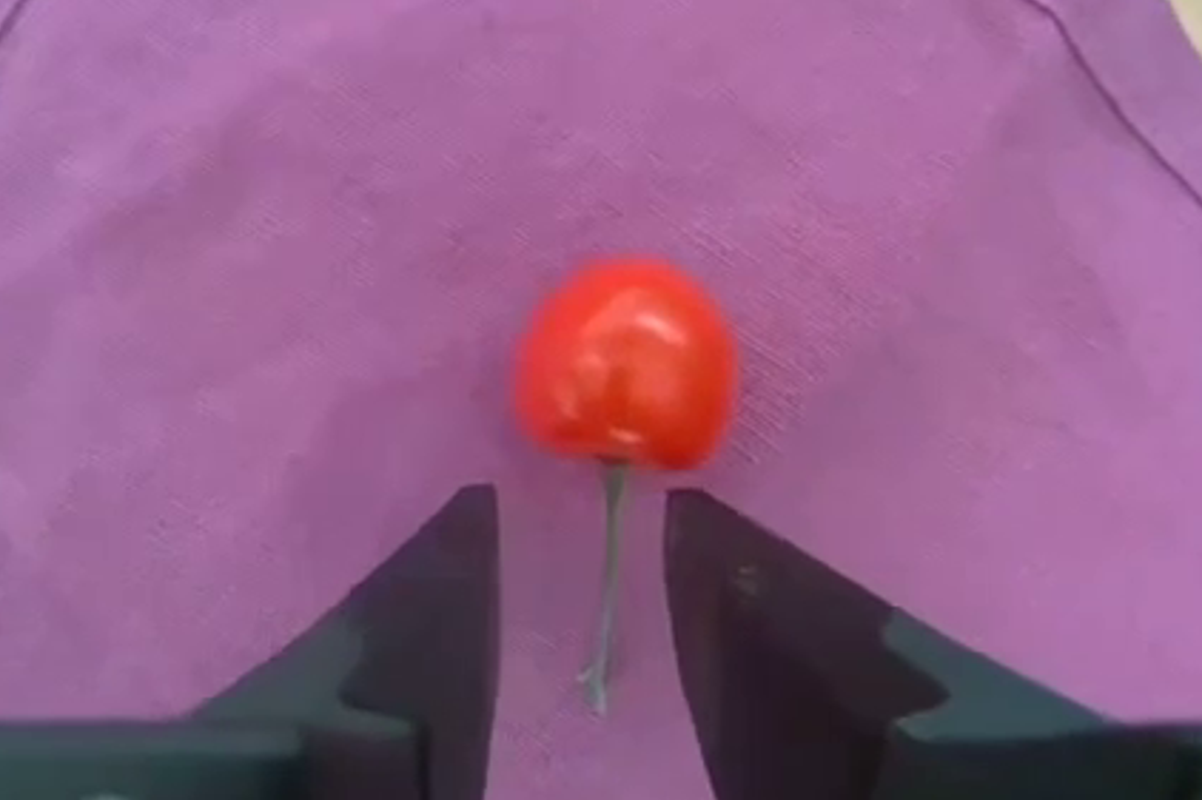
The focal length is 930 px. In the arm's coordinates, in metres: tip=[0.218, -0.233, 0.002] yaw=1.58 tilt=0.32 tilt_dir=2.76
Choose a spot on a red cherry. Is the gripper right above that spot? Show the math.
Red cherry: at (628, 365)
Where the gripper would land: (583, 522)
Offset right in the picture: about 0.001 m
Offset up in the picture: about 0.021 m
Picture right, in the arm's axes = (cos(yaw), sin(yaw)) = (cos(1.58), sin(1.58)) = (-0.009, 1.000)
Picture up, in the arm's axes = (-sin(yaw), cos(yaw)) = (-1.000, -0.009)
Move = offset right * picture right + offset up * picture up = 0.001 * (-0.009, 1.000) + 0.021 * (-1.000, -0.009) = (-0.021, 0.001) m
Target = tip + move = (0.218, -0.233) + (-0.021, 0.001) = (0.197, -0.232) m
Length of the move = sqrt((-0.021)^2 + 0.001^2) = 0.021 m
Lined up (within 0.02 m)? 0.021 >= 0.02, so no
